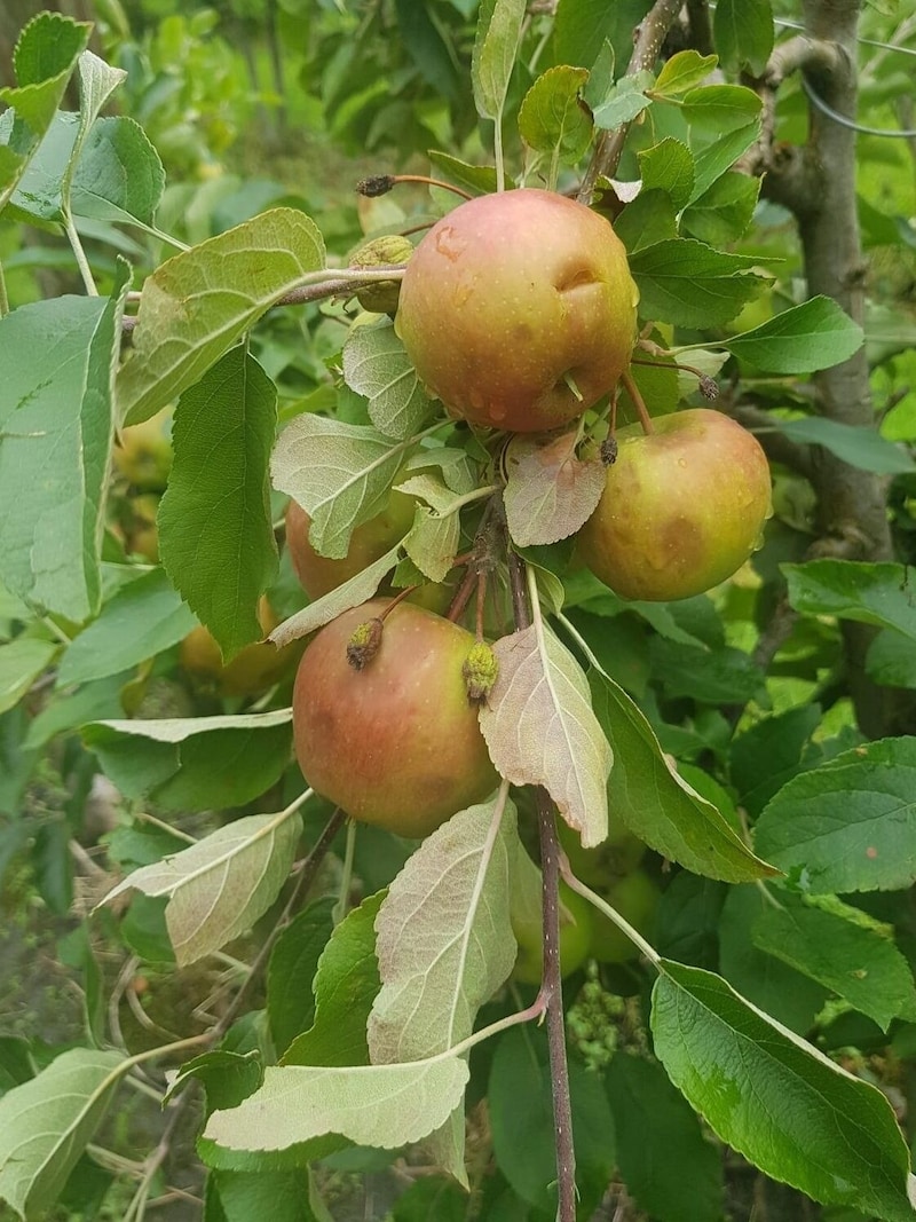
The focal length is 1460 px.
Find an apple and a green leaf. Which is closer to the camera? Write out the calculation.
Apple: pixel (519, 310), depth ~ 39.7 cm
Green leaf: pixel (221, 498), depth ~ 45.4 cm
Comparison: 39.7 < 45.4
Closer to the camera: apple
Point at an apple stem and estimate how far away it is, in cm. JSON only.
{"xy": [395, 179], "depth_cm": 46.8}
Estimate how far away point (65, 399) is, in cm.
37.2
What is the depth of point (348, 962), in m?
0.423
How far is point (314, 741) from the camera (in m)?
0.449
